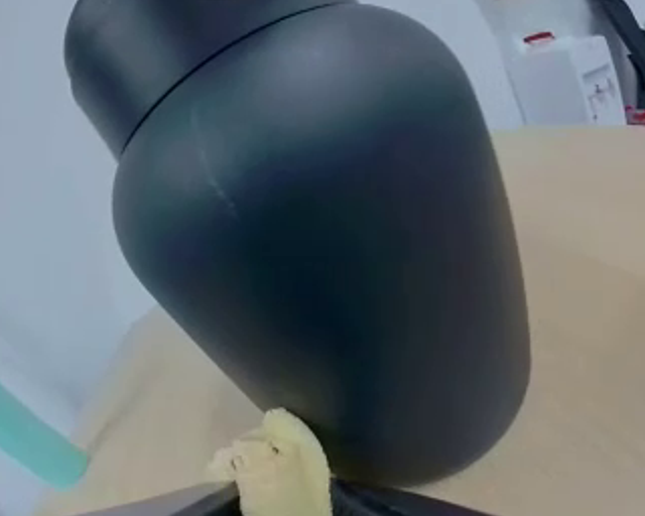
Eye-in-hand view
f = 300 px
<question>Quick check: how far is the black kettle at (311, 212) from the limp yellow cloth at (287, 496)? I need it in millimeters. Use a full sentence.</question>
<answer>The distance from the black kettle at (311, 212) to the limp yellow cloth at (287, 496) is 85 mm.</answer>
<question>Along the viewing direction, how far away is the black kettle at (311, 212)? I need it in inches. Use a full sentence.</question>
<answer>From the lens, the black kettle at (311, 212) is about 2.4 in away.</answer>
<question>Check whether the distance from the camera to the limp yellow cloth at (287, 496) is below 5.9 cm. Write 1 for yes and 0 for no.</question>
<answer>0</answer>
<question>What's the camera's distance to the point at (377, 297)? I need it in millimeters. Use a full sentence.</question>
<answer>Seen from the camera, the point at (377, 297) lies at a depth of 69 mm.</answer>
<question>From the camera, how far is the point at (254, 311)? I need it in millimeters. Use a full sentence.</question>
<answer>Measured from the camera, the point at (254, 311) is 70 mm away.</answer>
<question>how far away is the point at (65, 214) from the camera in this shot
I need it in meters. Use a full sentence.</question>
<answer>The point at (65, 214) appears at a camera distance of 0.781 m.</answer>
